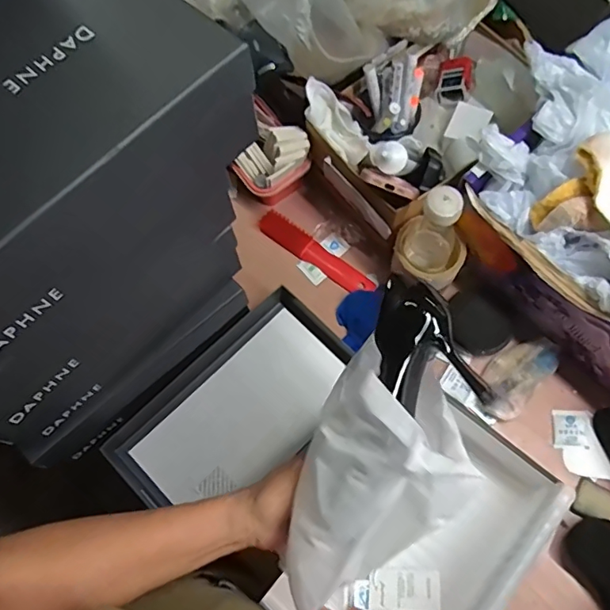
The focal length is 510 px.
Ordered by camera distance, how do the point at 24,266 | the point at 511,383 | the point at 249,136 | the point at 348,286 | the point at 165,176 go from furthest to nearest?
the point at 348,286 → the point at 511,383 → the point at 249,136 → the point at 165,176 → the point at 24,266

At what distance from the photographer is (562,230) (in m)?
0.557

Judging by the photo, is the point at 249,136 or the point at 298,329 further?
the point at 298,329

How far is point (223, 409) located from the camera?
27.23 inches

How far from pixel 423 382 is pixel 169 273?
0.860ft

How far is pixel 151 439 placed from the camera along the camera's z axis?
26.05 inches

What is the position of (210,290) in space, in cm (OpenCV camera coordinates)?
(-10.8, -1.6, 60.3)

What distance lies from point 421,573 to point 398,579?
2.6 cm

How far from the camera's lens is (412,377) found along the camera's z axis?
1.355ft

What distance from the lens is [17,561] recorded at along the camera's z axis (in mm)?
355

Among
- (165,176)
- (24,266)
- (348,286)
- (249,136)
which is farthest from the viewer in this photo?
(348,286)

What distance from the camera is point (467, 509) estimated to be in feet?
1.844

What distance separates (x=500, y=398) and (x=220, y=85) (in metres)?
0.487

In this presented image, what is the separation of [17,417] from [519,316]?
1.889ft

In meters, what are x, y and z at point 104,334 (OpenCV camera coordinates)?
(-0.183, 0.028, 0.482)

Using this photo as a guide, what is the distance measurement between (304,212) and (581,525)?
21.76 inches

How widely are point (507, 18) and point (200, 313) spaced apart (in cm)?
58.6

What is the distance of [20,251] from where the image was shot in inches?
13.33

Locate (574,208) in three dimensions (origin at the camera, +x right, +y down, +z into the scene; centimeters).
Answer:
(29.0, -10.3, 54.2)

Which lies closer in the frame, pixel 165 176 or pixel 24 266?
pixel 24 266

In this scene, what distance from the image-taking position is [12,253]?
0.335 m

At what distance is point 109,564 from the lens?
372 millimetres

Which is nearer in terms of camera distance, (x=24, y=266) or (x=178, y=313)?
(x=24, y=266)
